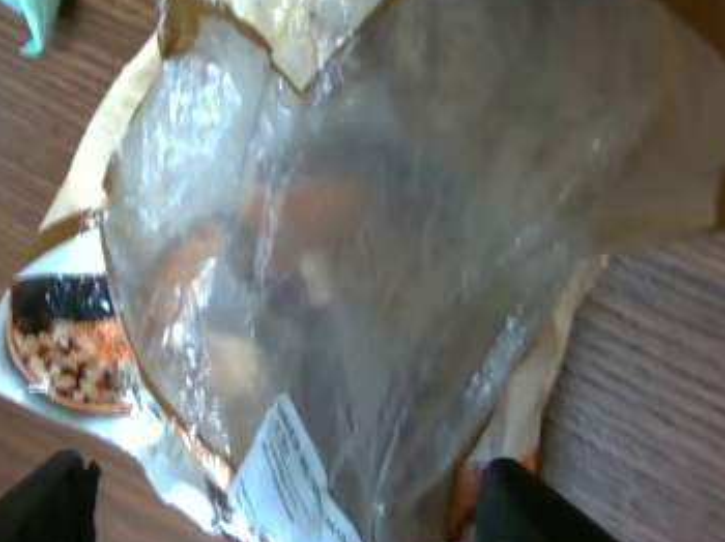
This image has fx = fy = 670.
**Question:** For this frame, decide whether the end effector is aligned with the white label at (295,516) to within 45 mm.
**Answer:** yes

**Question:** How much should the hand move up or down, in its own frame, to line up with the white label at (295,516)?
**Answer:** 0.03 m down

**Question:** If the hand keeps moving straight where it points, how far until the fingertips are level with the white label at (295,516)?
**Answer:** 0.02 m

